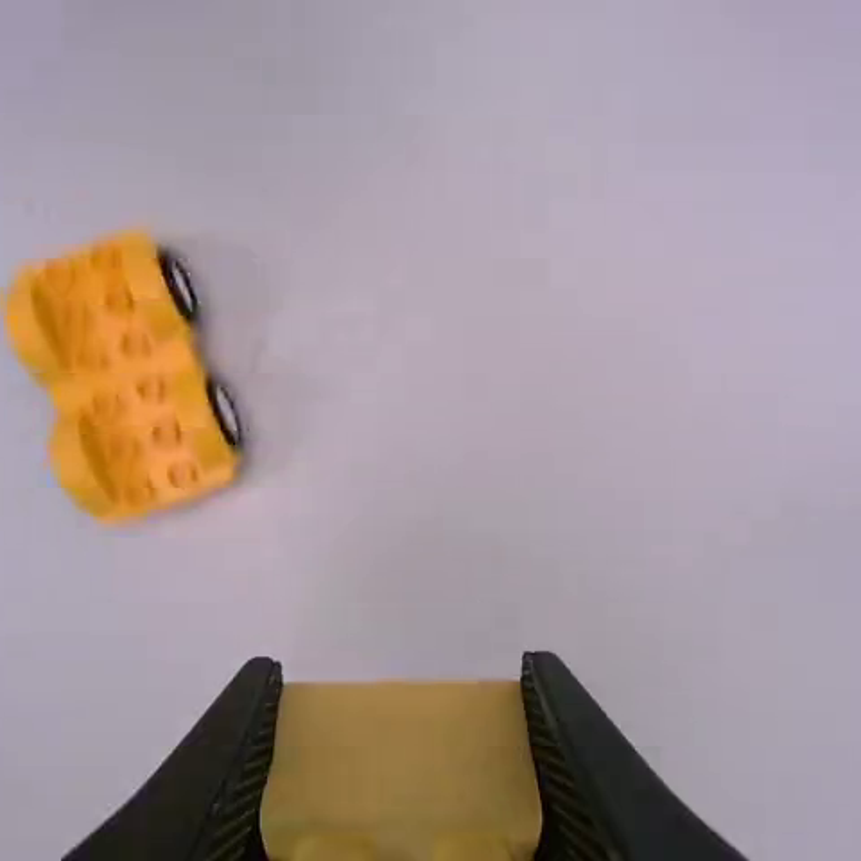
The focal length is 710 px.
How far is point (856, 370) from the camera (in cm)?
26.7
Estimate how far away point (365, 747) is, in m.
0.080
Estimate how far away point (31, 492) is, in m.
0.253
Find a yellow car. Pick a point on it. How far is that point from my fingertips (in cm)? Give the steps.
Where the fingertips would meet: pixel (412, 696), depth ≈ 9.5 cm
Yellow car: pixel (147, 434), depth ≈ 23.3 cm
Ahead = object depth − fingertip depth = 23.3 − 9.5 = 13.8 cm
Right of the fingertips ≈ -8.7 cm
Down from the fingertips ≈ -3.6 cm
Distance = √(ahead² + right² + down²) = √(13.8² + (-8.7)² + (-3.6)²) = 16.7 cm
